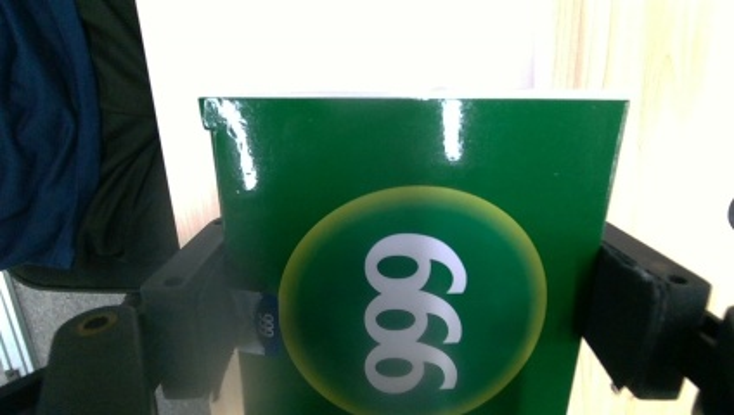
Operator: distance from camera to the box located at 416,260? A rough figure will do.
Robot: 3 in.
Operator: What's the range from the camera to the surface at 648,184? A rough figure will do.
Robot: 13 in.
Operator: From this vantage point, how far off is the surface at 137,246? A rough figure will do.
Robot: 16 in.
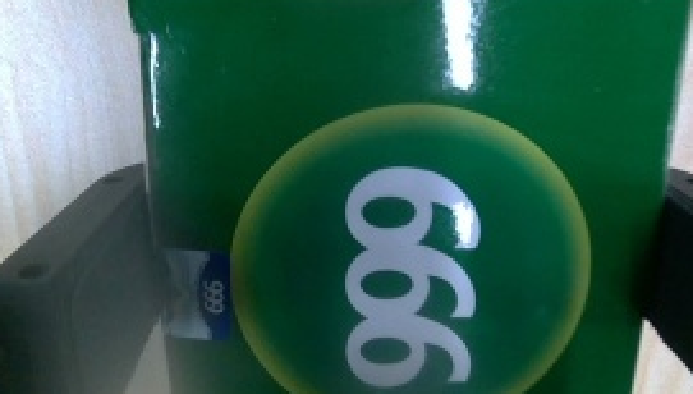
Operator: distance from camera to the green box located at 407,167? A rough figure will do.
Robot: 3 in.
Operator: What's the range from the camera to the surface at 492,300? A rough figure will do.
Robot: 3 in.
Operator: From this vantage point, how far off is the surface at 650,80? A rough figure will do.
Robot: 3 in.
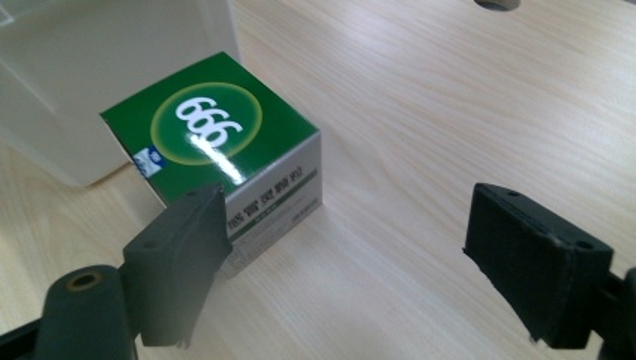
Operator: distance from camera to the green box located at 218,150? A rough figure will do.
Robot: 6 in.
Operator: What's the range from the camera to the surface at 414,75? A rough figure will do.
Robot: 11 in.
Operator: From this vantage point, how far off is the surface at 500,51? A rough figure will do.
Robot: 12 in.
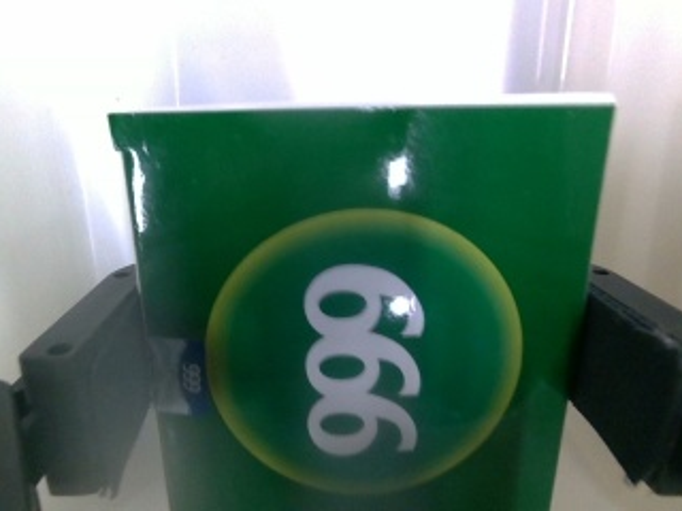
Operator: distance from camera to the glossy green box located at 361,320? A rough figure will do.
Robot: 3 in.
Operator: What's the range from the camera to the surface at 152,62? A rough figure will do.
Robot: 6 in.
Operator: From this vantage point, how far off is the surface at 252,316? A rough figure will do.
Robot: 3 in.
